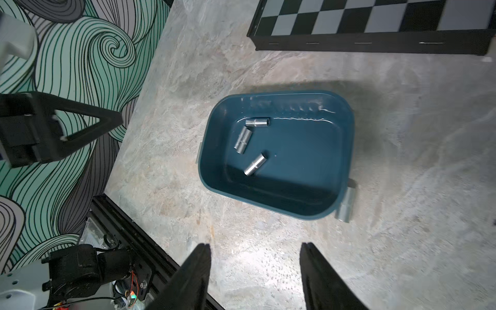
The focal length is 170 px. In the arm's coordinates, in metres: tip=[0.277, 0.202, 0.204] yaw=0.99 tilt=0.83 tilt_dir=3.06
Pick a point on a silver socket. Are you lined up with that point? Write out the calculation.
Silver socket: pixel (257, 163)
Going straight down, the gripper lands at: (313, 218)
Error right in the picture ≈ -0.087 m
Error up in the picture ≈ 0.085 m
Picture right, in the arm's axes = (cos(yaw), sin(yaw)) = (cos(0.99), sin(0.99)) = (0.549, 0.836)
Picture up, in the arm's axes = (-sin(yaw), cos(yaw)) = (-0.836, 0.549)
Move = error right × picture right + error up × picture up = -0.087 × (0.549, 0.836) + 0.085 × (-0.836, 0.549) = (-0.119, -0.026) m
New position = tip + move = (0.277, 0.202) + (-0.119, -0.026) = (0.158, 0.176) m
Length of the move = √((-0.119)² + (-0.026)²) = 0.122 m
Lined up (within 0.02 m)? 0.122 ≥ 0.02, so no
